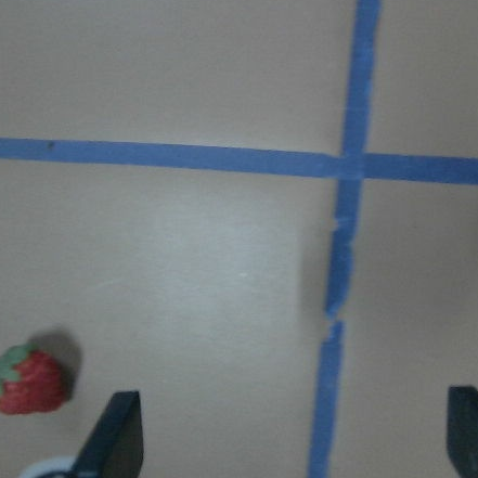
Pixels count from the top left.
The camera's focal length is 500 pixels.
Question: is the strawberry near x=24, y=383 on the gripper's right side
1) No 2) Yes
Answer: 1)

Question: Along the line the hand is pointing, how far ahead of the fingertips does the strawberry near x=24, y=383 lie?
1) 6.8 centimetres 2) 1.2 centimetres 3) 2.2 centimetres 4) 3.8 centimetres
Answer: 1)

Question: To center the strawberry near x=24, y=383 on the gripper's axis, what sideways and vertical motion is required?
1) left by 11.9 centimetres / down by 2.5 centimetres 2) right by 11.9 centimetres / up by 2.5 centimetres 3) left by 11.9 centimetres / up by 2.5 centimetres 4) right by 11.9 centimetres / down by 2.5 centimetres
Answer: 1)

